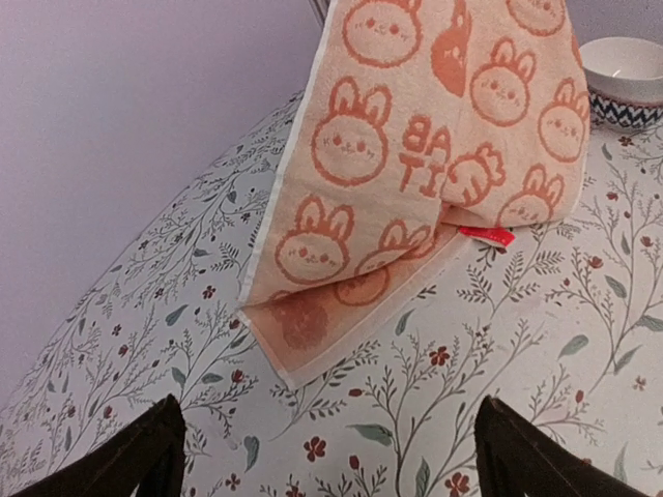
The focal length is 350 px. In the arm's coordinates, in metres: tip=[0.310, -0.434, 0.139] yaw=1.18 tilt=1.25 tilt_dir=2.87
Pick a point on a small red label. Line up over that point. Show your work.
Small red label: pixel (498, 237)
Where the gripper would land: (401, 472)
Offset right in the picture ≈ 0.102 m
Offset up in the picture ≈ 0.163 m
Picture right, in the arm's axes = (cos(yaw), sin(yaw)) = (cos(1.18), sin(1.18)) = (0.381, 0.925)
Picture up, in the arm's axes = (-sin(yaw), cos(yaw)) = (-0.925, 0.381)
Move = offset right * picture right + offset up * picture up = 0.102 * (0.381, 0.925) + 0.163 * (-0.925, 0.381) = (-0.112, 0.156) m
Target = tip + move = (0.310, -0.434) + (-0.112, 0.156) = (0.198, -0.278) m
Distance to move = sqrt((-0.112)^2 + 0.156^2) = 0.192 m
Lined up before moving (within 0.02 m)? 0.192 >= 0.02, so no
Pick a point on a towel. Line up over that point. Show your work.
Towel: pixel (442, 119)
Where the gripper would land: (401, 472)
Offset right in the picture ≈ 0.071 m
Offset up in the picture ≈ 0.174 m
Picture right, in the arm's axes = (cos(yaw), sin(yaw)) = (cos(1.18), sin(1.18)) = (0.381, 0.925)
Picture up, in the arm's axes = (-sin(yaw), cos(yaw)) = (-0.925, 0.381)
Move = offset right * picture right + offset up * picture up = 0.071 * (0.381, 0.925) + 0.174 * (-0.925, 0.381) = (-0.134, 0.132) m
Target = tip + move = (0.310, -0.434) + (-0.134, 0.132) = (0.176, -0.302) m
Distance to move = sqrt((-0.134)^2 + 0.132^2) = 0.188 m
Lined up before moving (within 0.02 m)? 0.188 >= 0.02, so no
